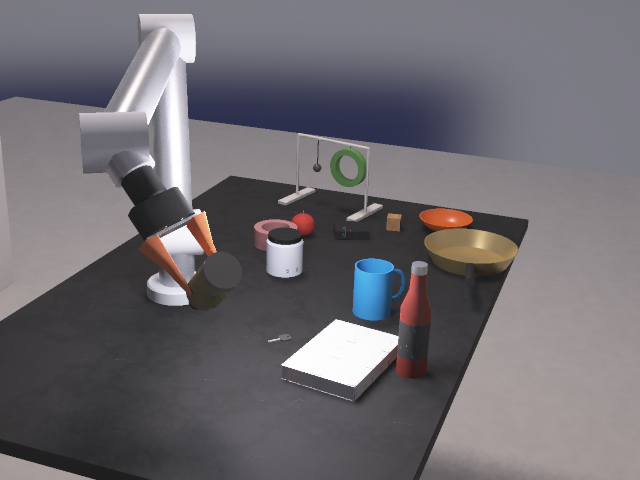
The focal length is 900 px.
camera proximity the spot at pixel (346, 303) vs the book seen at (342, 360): book seen at (342, 360)
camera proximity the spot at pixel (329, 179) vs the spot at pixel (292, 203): spot at pixel (292, 203)
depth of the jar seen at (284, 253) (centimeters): 215
